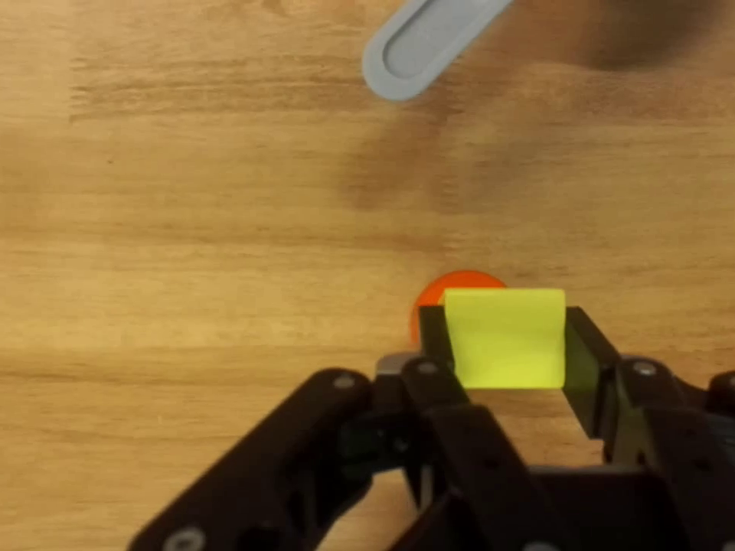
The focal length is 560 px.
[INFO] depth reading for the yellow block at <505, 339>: 155 mm
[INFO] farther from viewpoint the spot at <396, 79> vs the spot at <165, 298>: the spot at <165, 298>
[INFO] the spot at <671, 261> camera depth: 194 mm
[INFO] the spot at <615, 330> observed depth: 194 mm
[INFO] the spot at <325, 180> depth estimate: 197 mm
